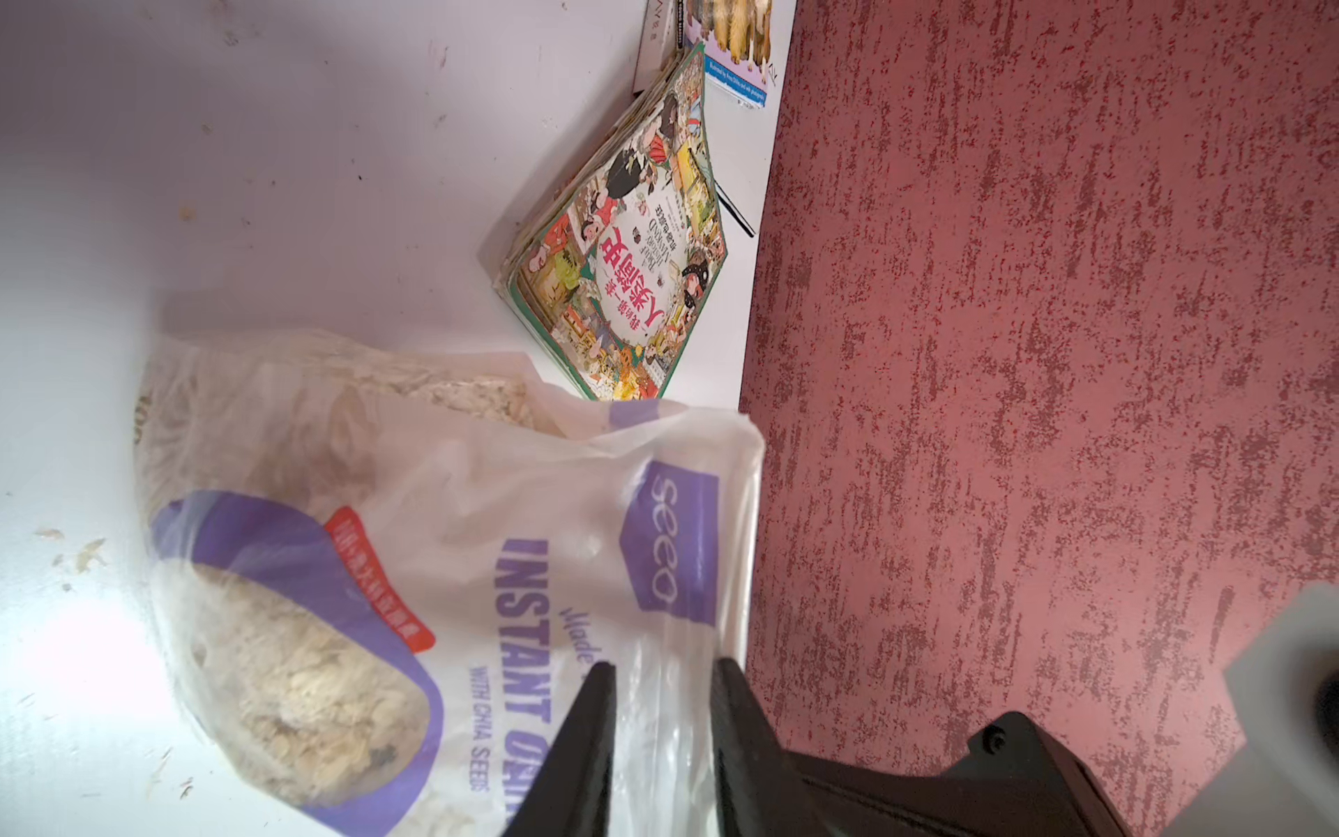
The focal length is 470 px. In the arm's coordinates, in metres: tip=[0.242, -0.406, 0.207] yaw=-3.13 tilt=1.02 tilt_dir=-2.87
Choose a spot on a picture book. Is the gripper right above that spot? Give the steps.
Picture book: at (611, 268)
Spot straight below the gripper: (649, 674)
Offset right in the picture ~ 0.207 m, after correcting for the viewing angle (in raw pixels, the point is left of the landing spot)
Offset up in the picture ~ 0.086 m
Picture right, in the arm's axes = (cos(yaw), sin(yaw)) = (cos(-3.13), sin(-3.13)) = (-1.000, -0.012)
Picture up, in the arm's axes = (-sin(yaw), cos(yaw)) = (0.012, -1.000)
Move = offset right * picture right + offset up * picture up = 0.207 * (-1.000, -0.012) + 0.086 * (0.012, -1.000) = (-0.206, -0.088) m
Target = tip + move = (0.242, -0.406) + (-0.206, -0.088) = (0.036, -0.494) m
Distance to move = sqrt((-0.206)**2 + (-0.088)**2) = 0.224 m
Lined up (within 0.02 m)? 0.224 >= 0.02, so no
